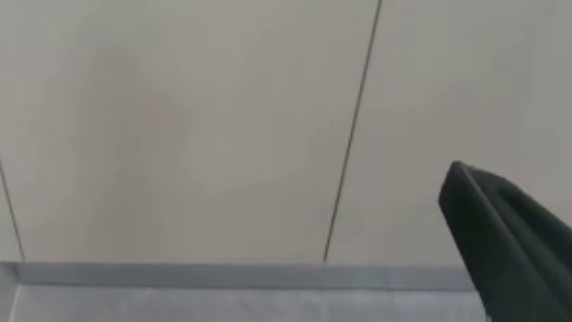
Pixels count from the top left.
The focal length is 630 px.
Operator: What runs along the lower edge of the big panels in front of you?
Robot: A grey horizontal strip runs directly below the panels.
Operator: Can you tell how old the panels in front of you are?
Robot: No, I can't tell how old the panels are from this photo.
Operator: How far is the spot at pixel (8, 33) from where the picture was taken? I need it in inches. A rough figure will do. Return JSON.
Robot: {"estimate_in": 23}
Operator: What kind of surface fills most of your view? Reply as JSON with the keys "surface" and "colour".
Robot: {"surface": "flat, smooth panels separated by thin dark seams", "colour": "pale beige"}
